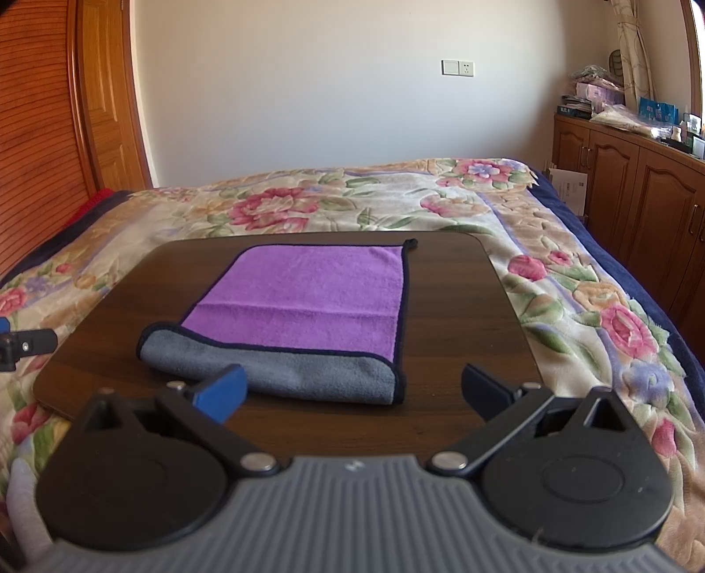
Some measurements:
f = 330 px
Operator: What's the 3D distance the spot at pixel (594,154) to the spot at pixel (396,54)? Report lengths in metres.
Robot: 1.04 metres
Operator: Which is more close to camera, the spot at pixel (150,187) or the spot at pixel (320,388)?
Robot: The spot at pixel (320,388)
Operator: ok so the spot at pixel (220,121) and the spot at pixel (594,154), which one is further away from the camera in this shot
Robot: The spot at pixel (220,121)
